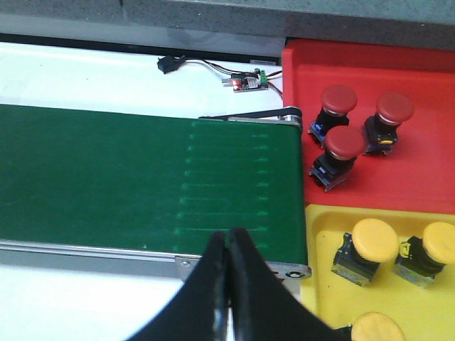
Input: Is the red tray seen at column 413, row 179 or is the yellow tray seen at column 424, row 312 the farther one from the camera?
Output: the red tray
